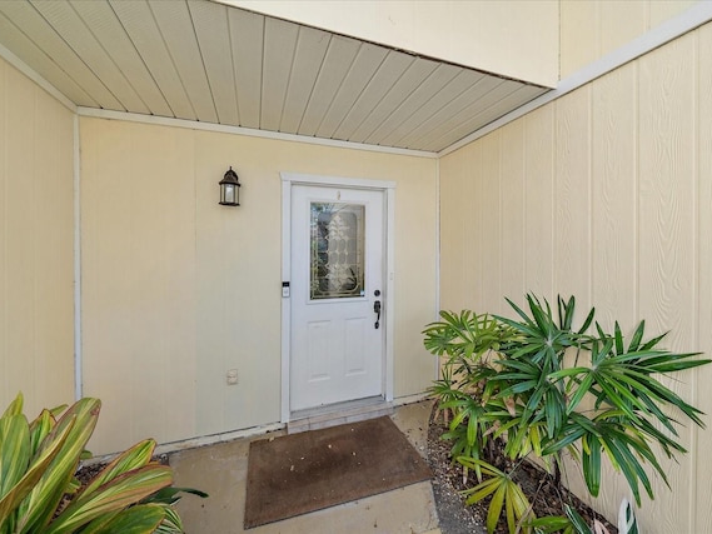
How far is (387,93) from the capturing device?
1659 millimetres

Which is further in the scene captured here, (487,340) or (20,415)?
(487,340)

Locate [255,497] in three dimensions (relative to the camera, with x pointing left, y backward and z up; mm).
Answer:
(578, -1655, -1334)

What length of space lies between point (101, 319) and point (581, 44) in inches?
128

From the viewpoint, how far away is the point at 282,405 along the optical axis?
225cm

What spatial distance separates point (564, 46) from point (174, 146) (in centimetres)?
248

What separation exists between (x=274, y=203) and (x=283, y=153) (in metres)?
0.40

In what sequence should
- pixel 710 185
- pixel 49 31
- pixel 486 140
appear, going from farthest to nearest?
pixel 486 140, pixel 49 31, pixel 710 185

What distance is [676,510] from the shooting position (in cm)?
115

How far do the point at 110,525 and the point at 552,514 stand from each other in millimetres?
1859

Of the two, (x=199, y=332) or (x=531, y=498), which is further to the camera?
(x=199, y=332)

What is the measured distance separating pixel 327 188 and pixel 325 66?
1.03 metres

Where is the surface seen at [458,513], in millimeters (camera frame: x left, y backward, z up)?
(-552, -1514, -1322)

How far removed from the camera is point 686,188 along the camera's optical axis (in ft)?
3.65

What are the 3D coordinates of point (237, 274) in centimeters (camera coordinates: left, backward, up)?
(89, -215, -6)

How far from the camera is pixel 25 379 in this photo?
1.47 m

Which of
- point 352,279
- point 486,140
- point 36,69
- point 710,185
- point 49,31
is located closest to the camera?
point 710,185

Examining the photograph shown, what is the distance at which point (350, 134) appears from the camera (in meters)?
2.23

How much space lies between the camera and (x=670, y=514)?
1.17 m

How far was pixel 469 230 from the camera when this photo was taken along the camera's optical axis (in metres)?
2.28

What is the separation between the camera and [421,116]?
6.40 ft

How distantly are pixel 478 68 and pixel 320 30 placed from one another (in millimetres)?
809

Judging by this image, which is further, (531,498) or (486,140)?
(486,140)
